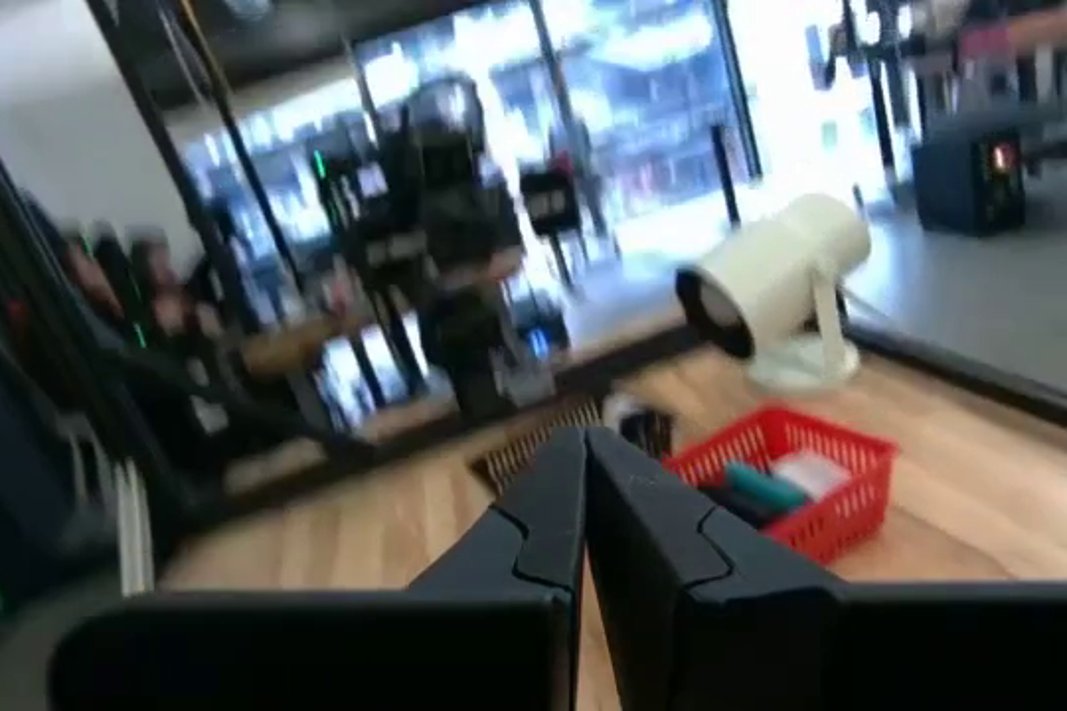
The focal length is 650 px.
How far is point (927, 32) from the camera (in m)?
3.238
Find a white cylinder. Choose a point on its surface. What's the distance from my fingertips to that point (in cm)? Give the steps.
Where the fingertips would meet: at (594, 459), depth ≈ 10.9 cm
White cylinder: at (753, 273), depth ≈ 54.9 cm
Ahead = object depth − fingertip depth = 54.9 − 10.9 = 44.0 cm
Right of the fingertips ≈ 17.9 cm
Down from the fingertips ≈ -8.4 cm
Total distance = √(ahead² + right² + down²) = √(44.0² + 17.9² + (-8.4)²) = 48.2 cm
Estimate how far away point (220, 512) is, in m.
0.708
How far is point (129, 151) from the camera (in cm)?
324.2
